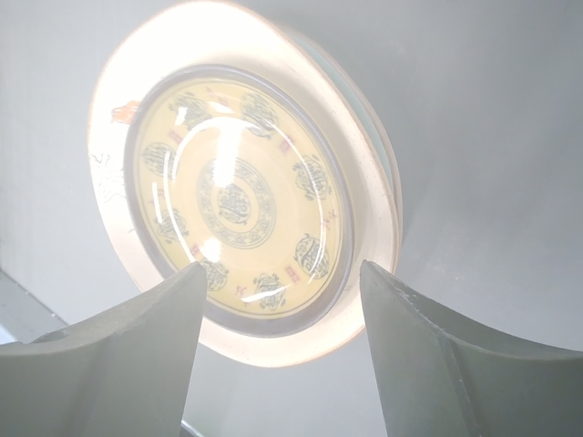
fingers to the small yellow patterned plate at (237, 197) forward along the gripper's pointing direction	59 millimeters
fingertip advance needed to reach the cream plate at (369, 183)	27 millimeters
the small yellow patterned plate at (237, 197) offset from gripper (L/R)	26 millimeters left
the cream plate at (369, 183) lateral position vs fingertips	36 millimeters right
